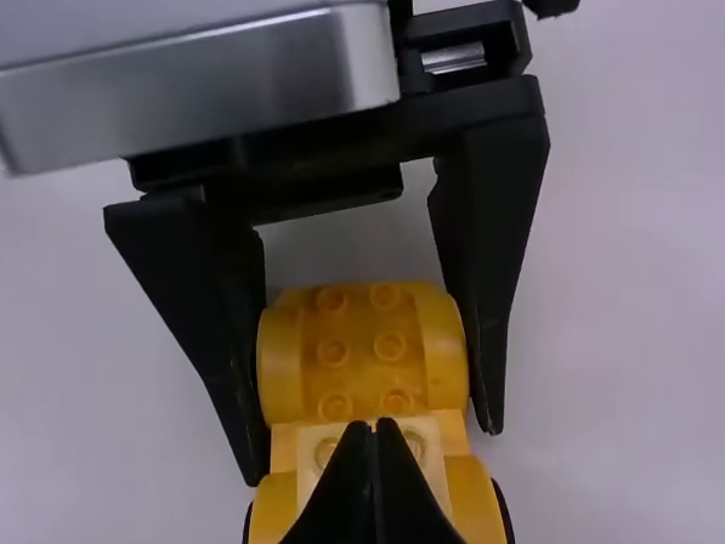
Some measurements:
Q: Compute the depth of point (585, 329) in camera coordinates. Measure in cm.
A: About 15.6 centimetres.
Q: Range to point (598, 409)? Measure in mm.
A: About 141 millimetres.
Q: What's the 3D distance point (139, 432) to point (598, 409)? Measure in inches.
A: About 5.5 inches.
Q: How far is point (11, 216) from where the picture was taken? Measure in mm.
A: About 192 millimetres.
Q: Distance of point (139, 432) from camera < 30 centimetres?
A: Yes.
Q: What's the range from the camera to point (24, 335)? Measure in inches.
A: About 6.4 inches.
